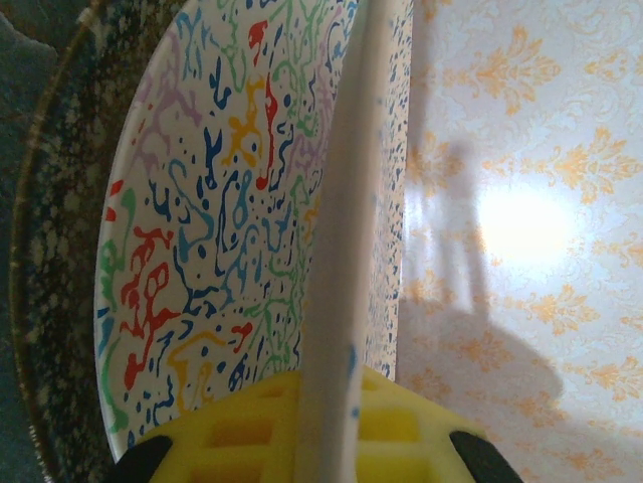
The camera sees the squiggle-patterned plate @ (x=222, y=253) at a depth of 132 millimetres.
The straight-line distance between the speckled plate @ (x=45, y=231) and the spot at pixel (x=583, y=17) is 328 millimetres.
Seen from the camera, the speckled plate @ (x=45, y=231) lies at a depth of 77 millimetres.
Between the spot at pixel (x=583, y=17) and the spot at pixel (x=445, y=364), the lens is nearest to the spot at pixel (x=583, y=17).
The spot at pixel (x=220, y=411) lies at roughly 71 millimetres from the camera.
The camera's distance to the spot at pixel (x=608, y=157) comes out to 293 millimetres.
